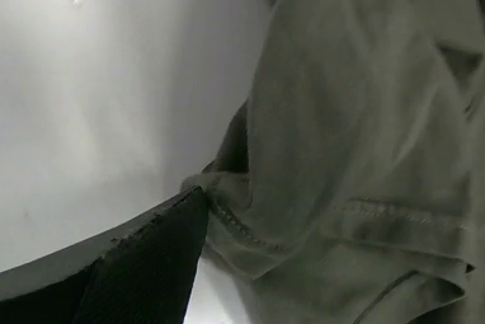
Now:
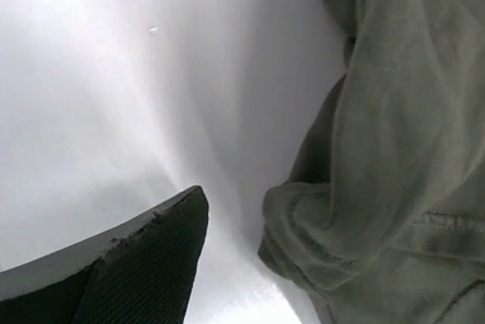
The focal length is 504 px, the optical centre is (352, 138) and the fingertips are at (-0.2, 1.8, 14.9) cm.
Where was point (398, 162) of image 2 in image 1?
[319, 140]
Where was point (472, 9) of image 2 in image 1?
out of view
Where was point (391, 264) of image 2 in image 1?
[319, 251]
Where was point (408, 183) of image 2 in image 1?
[331, 164]
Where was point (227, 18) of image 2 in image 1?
out of view
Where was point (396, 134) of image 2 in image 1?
[315, 109]
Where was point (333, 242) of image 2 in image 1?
[254, 222]
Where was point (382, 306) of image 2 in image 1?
[306, 293]
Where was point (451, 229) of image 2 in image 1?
[382, 216]
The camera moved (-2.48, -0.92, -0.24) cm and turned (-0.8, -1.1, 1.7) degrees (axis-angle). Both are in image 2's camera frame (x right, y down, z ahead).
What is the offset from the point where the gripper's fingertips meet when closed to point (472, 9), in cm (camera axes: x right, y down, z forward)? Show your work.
Same point in image 1: out of view, so can't triangulate
Depth by eye ≈ 23.4 cm
Right of the camera = (x - centre x) × depth / focal length = (472 - 352) × 23.4 / 504 = 5.6 cm
Down from the camera = (y - centre y) × depth / focal length = (9 - 138) × 23.4 / 504 = -6.0 cm
From the fingertips = (right, down, depth) - fingertips = (5.6, -6.0, 23.4) - (-0.2, 1.8, 14.9) = (5.8, -7.8, 8.5) cm
Would closing now pinch that exact spot? no
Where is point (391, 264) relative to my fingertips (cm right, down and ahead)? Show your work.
Same point in image 1: (319, 251)
Lens distortion: small
Without the rotation = (319, 251) rotated by (0.8, 1.1, -1.7) degrees = (332, 244)
Parallax in x = 332 - 391 = -59 px
Pixels from centre = 332 - 352 = -20 px
Depth = (focal length × move right - pixels from centre × move ahead) / parallax = (504 × (-2.48) - (-20) × (-0.24)) / (-59) = (-1249.92 - 4.8) / (-59) = -1254.72 / (-59) = 21.3 cm
Right of the camera = (x - centre x) × depth / focal length = (391 - 352) × 21.3 / 504 = 1.6 cm
Down from the camera = (y - centre y) × depth / focal length = (264 - 138) × 21.3 / 504 = 5.3 cm
From the fingertips = (right, down, depth) - fingertips = (1.6, 5.3, 21.3) - (-0.2, 1.8, 14.9) = (1.8, 3.5, 6.4) cm
Would closing now pinch that exact spot? no
